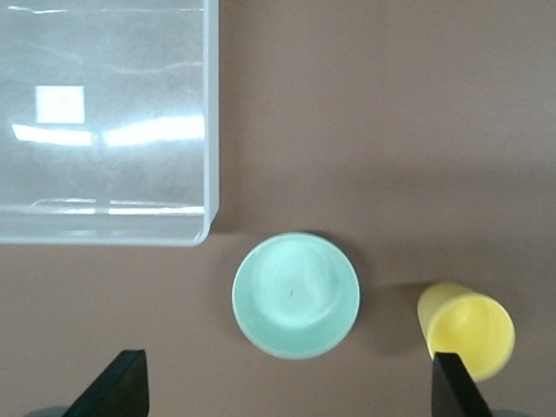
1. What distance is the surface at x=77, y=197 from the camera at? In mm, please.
about 504 millimetres
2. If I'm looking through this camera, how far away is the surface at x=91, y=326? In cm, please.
about 52.0 centimetres
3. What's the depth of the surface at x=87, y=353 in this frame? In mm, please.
about 524 millimetres
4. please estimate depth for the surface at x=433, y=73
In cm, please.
about 46.6 centimetres
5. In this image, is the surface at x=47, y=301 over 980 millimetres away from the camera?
nope
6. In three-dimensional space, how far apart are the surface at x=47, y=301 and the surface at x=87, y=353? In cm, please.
about 6.7 centimetres
